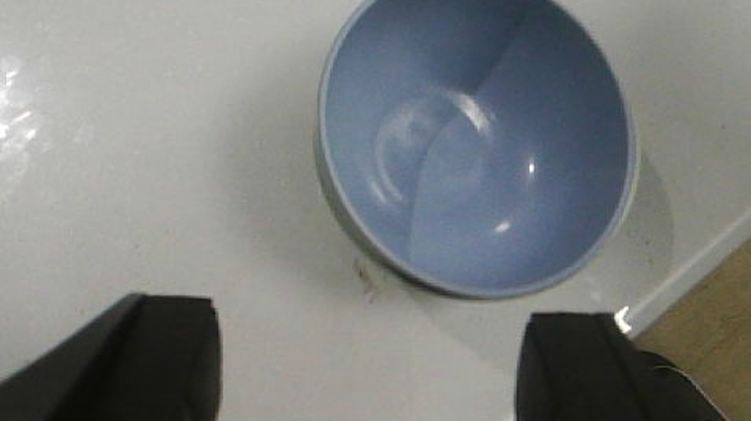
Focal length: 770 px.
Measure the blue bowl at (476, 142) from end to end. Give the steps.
Real size ≈ 13.3 cm
Opposite edges: (337, 38), (611, 232)
Size in pixels = √((611 - 337)² + (232 - 38)²) = 336 px
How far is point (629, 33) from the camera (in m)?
0.40
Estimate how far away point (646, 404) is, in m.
0.09
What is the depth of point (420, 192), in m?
0.35
